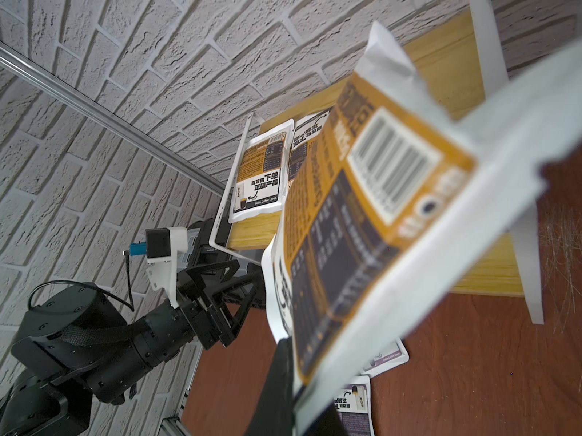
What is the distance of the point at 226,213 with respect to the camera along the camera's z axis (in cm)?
33.1

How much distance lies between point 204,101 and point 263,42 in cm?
22.9

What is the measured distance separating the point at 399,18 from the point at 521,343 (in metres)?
0.461

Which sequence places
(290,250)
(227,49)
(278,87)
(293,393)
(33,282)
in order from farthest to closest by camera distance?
1. (33,282)
2. (278,87)
3. (227,49)
4. (290,250)
5. (293,393)

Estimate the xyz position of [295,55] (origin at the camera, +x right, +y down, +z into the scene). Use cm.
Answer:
(0.9, -26.1, 41.6)

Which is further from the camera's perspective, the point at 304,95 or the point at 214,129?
the point at 214,129

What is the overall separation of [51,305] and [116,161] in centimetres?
61.1

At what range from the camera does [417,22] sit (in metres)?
0.325

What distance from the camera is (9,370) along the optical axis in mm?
568

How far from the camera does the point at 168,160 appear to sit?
2.748 ft

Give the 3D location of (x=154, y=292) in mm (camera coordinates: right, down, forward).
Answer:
(-436, 223, 798)

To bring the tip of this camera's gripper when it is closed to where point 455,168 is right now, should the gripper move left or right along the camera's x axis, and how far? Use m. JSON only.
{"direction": "right", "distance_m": 0.030}

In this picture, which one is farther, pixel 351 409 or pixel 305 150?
pixel 351 409

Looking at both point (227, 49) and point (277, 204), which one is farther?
point (227, 49)

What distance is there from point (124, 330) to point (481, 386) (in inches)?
19.26

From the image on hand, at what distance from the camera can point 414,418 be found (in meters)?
0.394

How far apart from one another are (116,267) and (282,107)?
639 mm

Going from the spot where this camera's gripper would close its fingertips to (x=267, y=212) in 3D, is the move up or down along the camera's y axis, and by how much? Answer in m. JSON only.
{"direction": "up", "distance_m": 0.056}

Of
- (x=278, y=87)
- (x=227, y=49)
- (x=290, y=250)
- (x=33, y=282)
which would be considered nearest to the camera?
(x=290, y=250)

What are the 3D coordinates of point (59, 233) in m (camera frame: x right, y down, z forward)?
(-0.596, 0.037, 0.645)

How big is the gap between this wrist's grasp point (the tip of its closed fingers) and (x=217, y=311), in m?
0.239

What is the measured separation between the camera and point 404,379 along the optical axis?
42.1 cm

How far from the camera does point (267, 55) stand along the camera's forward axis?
42.9cm

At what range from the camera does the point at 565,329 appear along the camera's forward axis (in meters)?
0.323

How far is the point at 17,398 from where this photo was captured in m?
0.236

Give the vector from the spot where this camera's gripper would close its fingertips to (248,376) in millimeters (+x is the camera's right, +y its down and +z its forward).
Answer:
(-112, 336, 548)

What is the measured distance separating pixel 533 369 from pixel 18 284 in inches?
39.51
